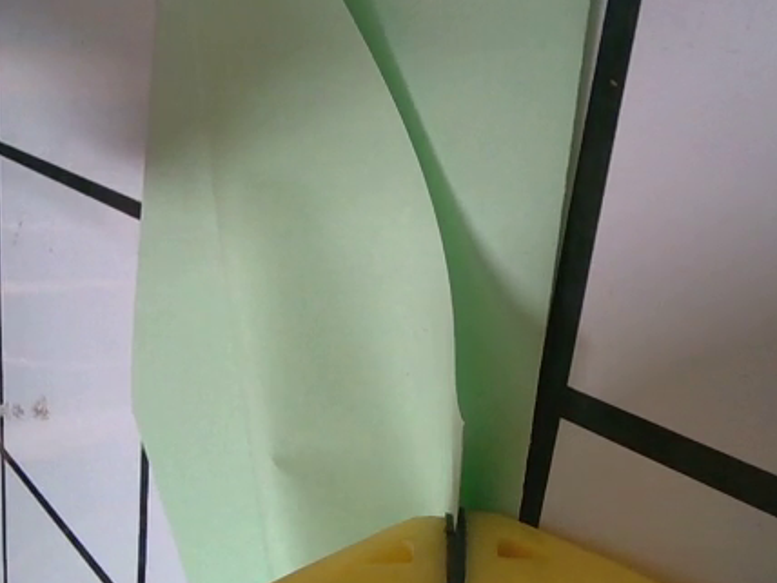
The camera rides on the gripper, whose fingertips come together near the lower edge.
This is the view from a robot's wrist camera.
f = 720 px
- remaining fingertip advance to the green paper at [295, 355]? Reply in plain English.
- Looks like 1.1 inches.
- how much do we translate the arm in the plane at right angles to the fingers to target the green paper at [295, 355]
Reply in plain English.
- I'd say 1.0 inches left and 0.5 inches up.
